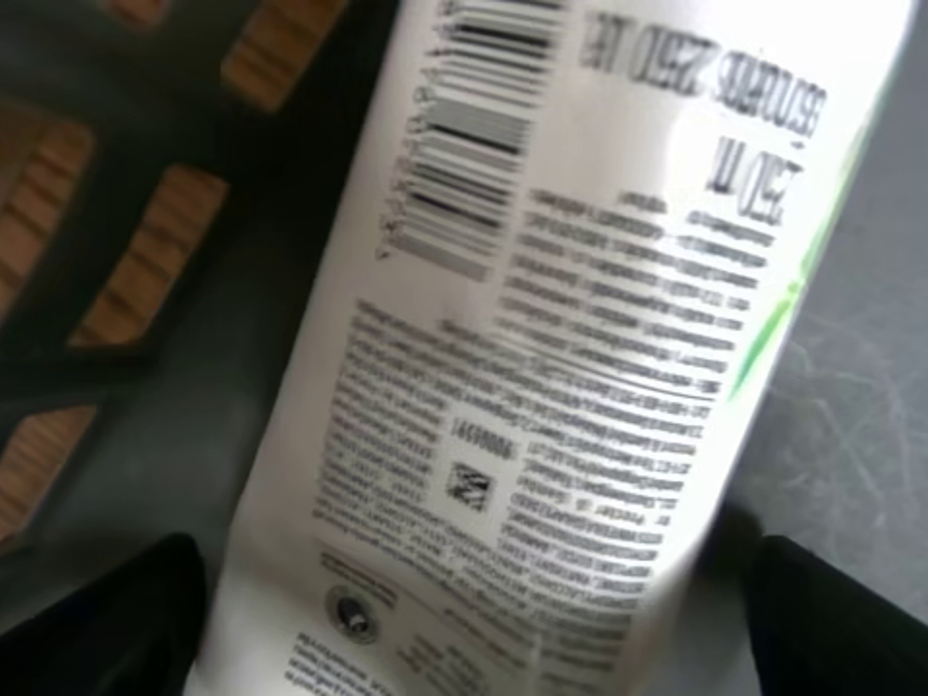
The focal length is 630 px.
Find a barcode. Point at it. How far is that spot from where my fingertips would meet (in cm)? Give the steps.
Where the fingertips would meet: at (464, 572), depth ≈ 9.5 cm
Barcode: at (488, 70), depth ≈ 6.3 cm
Forward = object depth - fingertip depth = 6.3 - 9.5 = -3.2 cm
Right of the fingertips ≈ 0.3 cm
Down from the fingertips ≈ -6.2 cm
Straight-line distance = √(forward² + right² + down²) = √((-3.2)² + 0.3² + (-6.2)²) = 7.0 cm
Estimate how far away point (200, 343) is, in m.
0.10
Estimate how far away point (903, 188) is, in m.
0.09
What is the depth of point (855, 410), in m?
0.10
